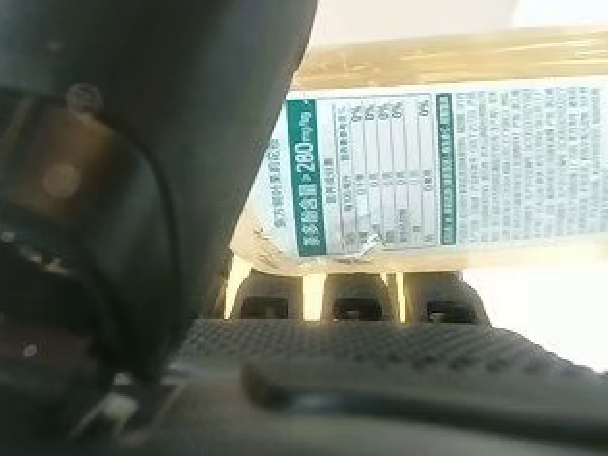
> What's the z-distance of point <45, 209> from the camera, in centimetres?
That's 4.7 centimetres.
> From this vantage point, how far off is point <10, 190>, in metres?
Estimated at 0.046 metres.
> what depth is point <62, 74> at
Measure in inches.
It's 1.9 inches away.
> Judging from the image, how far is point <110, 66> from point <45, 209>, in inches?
The distance is about 0.5 inches.
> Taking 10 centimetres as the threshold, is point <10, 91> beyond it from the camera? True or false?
False
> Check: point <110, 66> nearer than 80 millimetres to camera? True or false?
True
